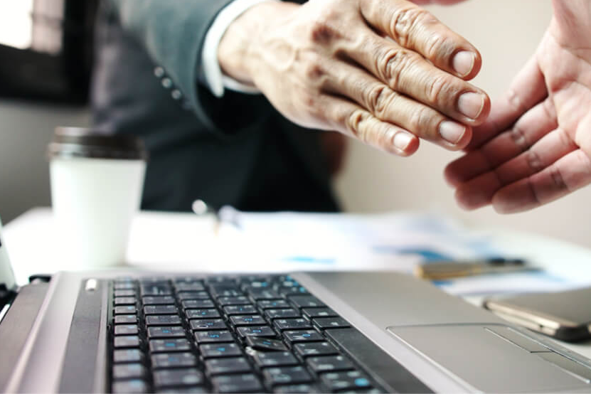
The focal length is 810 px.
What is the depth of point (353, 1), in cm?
52.5
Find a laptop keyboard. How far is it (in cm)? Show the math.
Pixel: (227, 338)
Edges: (107, 325), (362, 335)
Span in the image = sqrt((362 - 107)^2 + (335 - 325)^2) = 255 px
Actual span ≈ 11.7 cm
Depth = focal length * actual span / span in the image = 810 * 11.7 / 255 = 37.2 cm
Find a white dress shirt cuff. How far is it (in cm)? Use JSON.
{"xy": [214, 43], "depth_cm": 66.6}
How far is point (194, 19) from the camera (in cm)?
67.5
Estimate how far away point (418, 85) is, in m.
0.484
